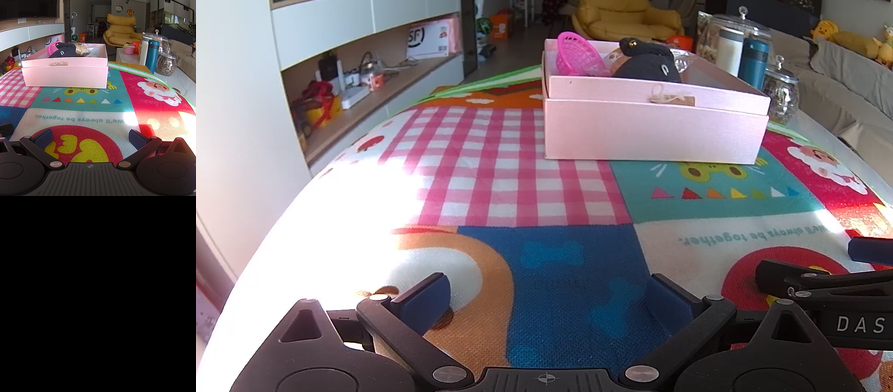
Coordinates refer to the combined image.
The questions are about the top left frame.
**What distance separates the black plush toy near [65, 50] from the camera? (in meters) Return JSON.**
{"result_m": 0.242}

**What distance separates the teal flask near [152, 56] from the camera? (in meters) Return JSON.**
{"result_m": 0.565}

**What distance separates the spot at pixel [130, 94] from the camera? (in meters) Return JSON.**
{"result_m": 0.236}

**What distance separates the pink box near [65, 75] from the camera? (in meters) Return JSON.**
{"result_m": 0.233}

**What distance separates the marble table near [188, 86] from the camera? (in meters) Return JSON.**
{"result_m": 0.592}

